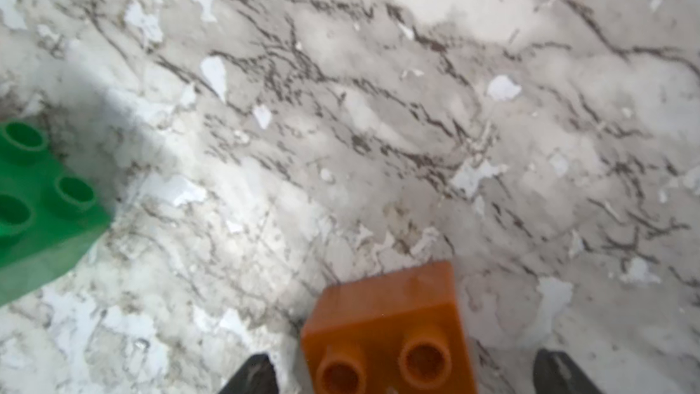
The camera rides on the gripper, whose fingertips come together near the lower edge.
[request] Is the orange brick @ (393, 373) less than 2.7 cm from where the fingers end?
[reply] yes
